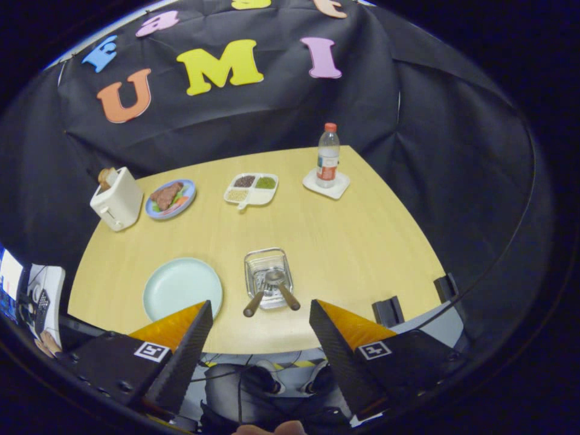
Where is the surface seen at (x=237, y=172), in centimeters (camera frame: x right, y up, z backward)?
(-19.2, 19.6, -69.7)

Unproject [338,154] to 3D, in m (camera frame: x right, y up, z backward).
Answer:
(0.138, 0.199, -0.508)

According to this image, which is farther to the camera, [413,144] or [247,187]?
[413,144]

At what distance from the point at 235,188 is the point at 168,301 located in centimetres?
43.4

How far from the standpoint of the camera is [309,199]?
568 millimetres

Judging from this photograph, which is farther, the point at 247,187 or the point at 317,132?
the point at 317,132

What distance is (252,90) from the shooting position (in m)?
0.661

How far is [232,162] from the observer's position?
76.0 cm

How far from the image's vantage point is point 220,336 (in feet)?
0.976

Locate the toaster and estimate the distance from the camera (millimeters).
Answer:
(116, 198), 418 millimeters

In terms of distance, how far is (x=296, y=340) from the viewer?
298 mm

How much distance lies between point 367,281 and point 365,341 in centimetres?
34.2

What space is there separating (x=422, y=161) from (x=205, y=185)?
1.027m

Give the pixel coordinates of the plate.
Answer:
(182, 287)

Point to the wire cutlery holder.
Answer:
(264, 267)

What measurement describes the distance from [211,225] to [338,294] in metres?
0.386

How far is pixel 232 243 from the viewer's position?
1.524 ft

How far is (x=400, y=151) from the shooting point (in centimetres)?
92.2

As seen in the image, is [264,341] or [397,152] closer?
[264,341]

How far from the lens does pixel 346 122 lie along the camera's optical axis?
851mm
